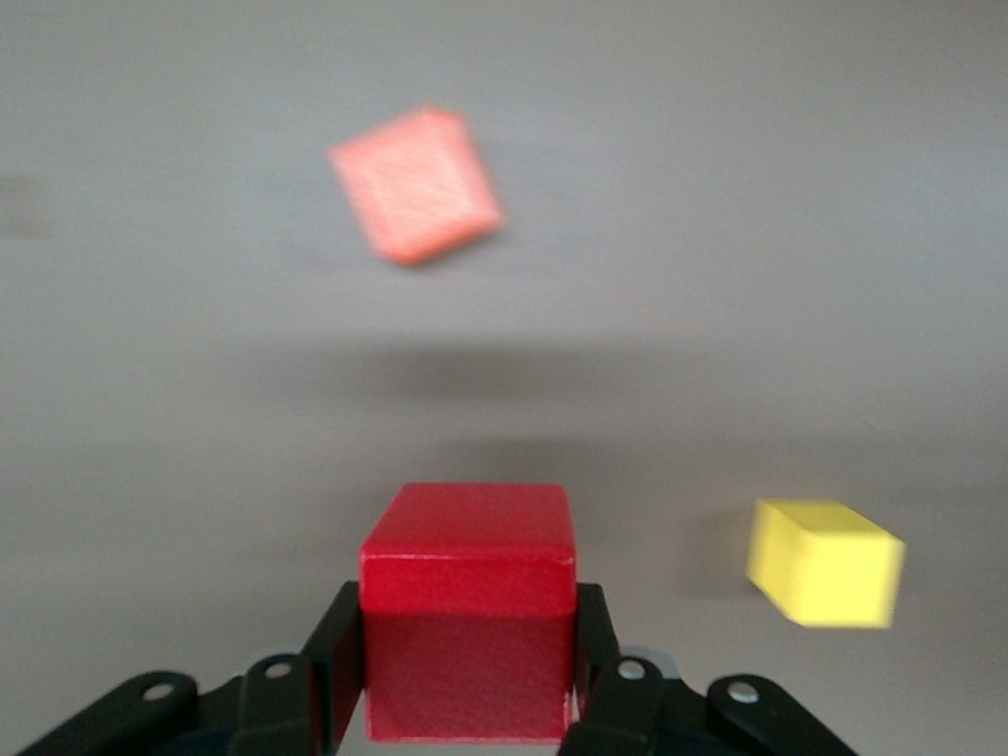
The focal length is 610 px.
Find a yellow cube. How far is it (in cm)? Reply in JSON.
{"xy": [826, 563], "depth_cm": 30.2}
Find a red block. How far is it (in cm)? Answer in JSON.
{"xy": [470, 630], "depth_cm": 14.1}
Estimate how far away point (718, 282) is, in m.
0.316
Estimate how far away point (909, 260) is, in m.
0.323
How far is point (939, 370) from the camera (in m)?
0.339
